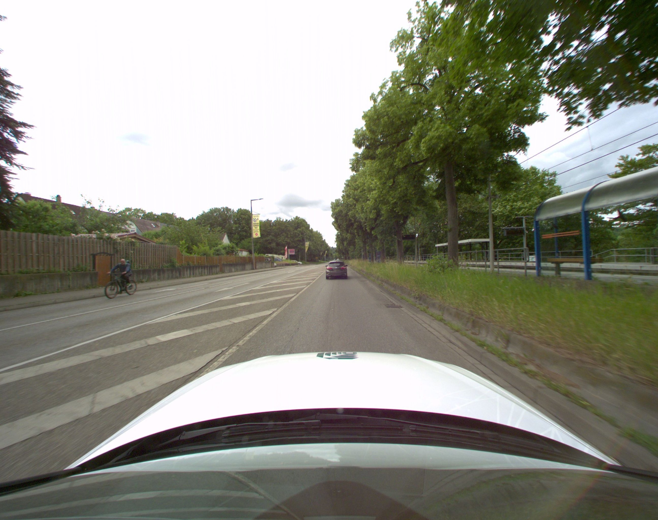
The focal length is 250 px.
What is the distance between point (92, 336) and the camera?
5.06m

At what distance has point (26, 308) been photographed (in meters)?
8.57

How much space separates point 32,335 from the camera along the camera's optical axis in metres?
5.26

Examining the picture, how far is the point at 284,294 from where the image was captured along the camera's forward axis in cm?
1103

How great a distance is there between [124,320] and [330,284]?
34.8 ft

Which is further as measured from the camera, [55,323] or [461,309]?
[55,323]

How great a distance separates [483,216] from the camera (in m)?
32.5

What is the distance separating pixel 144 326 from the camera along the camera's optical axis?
5772 mm

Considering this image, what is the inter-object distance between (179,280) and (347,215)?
54.1 feet

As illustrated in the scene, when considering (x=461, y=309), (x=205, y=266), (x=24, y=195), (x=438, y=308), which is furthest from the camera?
(x=205, y=266)

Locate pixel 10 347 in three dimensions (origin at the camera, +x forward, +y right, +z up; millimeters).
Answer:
(4475, -5878, -1595)

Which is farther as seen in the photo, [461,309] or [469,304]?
[461,309]

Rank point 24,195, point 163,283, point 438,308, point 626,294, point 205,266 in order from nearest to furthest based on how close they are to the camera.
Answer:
point 626,294 → point 438,308 → point 24,195 → point 163,283 → point 205,266

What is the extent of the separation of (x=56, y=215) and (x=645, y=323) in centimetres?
3041

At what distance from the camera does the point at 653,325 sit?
7.73 feet

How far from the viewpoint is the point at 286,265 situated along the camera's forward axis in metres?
61.0

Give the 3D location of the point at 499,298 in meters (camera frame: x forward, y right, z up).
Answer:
(4.40, 2.97, -0.70)

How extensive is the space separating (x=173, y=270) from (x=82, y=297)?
408 inches

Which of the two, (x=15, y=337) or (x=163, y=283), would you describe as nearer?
(x=15, y=337)

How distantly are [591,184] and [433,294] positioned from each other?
4781 millimetres

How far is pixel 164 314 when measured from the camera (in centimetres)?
712

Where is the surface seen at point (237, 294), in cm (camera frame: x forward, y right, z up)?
(1140, -442, -163)

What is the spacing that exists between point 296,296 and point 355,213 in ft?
52.5
